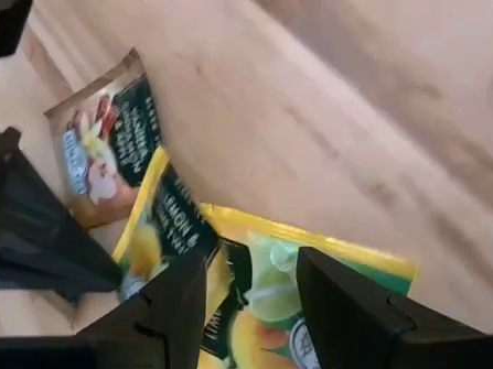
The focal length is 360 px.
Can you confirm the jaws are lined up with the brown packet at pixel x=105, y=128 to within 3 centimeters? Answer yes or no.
no
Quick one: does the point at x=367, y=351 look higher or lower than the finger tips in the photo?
lower
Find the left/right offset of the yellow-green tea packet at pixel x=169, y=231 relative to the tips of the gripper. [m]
0.033 meters left
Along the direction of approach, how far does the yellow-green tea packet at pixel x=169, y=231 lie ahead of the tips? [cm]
about 3.3 centimeters
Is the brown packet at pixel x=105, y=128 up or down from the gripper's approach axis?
up
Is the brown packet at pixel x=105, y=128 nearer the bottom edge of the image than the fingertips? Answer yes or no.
no
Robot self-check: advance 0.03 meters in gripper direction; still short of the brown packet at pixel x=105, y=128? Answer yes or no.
yes
